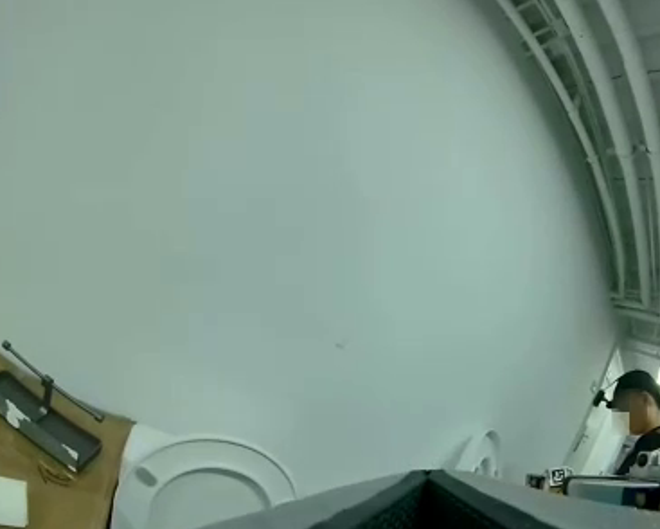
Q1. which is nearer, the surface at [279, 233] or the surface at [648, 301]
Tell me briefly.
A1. That's the surface at [279, 233].

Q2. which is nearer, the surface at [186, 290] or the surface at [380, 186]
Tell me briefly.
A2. That's the surface at [186, 290].

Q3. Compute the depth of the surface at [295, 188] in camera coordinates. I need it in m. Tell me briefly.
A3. I'd estimate 0.712 m.

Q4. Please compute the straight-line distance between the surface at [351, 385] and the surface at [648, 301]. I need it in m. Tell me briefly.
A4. Straight line: 2.599 m.

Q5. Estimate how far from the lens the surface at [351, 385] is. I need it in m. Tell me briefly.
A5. Approximately 0.746 m.

